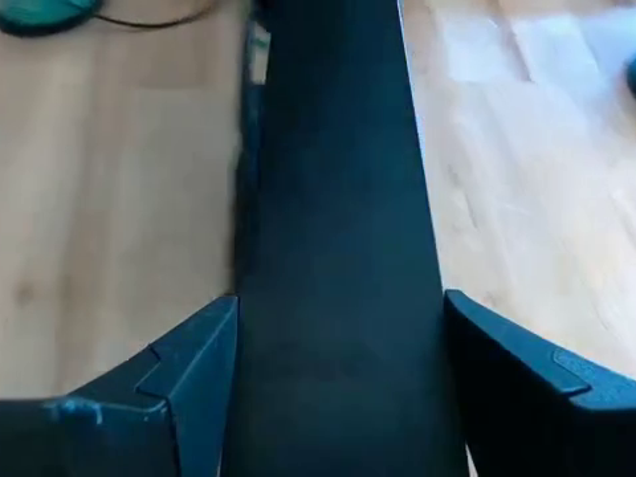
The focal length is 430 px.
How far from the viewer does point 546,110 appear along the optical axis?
23.8 centimetres

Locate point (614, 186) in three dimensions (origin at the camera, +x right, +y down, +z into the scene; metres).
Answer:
(0.146, -0.026, 0.217)

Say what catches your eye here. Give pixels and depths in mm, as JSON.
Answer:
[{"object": "black bar", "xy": [331, 199], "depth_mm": 110}]

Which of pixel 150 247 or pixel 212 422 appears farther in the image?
pixel 150 247

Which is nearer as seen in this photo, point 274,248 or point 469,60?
point 274,248

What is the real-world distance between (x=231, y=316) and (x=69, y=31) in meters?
0.235

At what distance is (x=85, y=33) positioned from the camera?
236 millimetres

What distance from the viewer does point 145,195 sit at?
0.626ft

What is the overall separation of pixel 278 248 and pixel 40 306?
12.0cm

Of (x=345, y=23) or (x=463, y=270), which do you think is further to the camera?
(x=463, y=270)

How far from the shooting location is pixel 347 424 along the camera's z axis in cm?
8.1

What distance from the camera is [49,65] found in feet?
0.730

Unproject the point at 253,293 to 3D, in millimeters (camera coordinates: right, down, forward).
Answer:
(-15, 12, 96)

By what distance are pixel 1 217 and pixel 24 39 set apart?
11.7 cm

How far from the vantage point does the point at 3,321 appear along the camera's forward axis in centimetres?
16.0

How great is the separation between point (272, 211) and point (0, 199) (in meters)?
0.150

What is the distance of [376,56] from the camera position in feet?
0.457

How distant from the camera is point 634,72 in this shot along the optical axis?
10.15 inches
